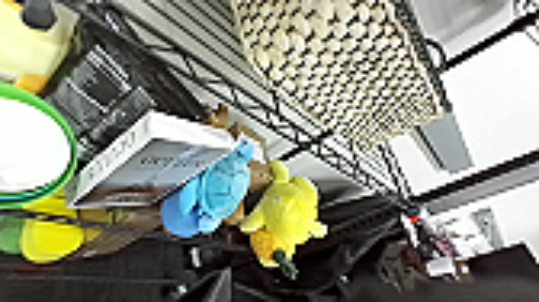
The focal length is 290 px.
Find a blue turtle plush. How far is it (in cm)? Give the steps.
Position in the image: (194, 210)
Opposite edges: (168, 231), (249, 167)
Span in the image = sqrt((249 - 168)^2 + (231 - 167)^2) = 103 px
Real span ≈ 22.4 cm
Depth = focal length * real span / span in the image = 290 * 22.4 / 103 = 63.1 cm
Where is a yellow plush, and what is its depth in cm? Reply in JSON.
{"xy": [280, 223], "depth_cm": 78.0}
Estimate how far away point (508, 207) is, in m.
2.381
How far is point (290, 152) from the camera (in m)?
1.065
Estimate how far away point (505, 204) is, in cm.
229.9
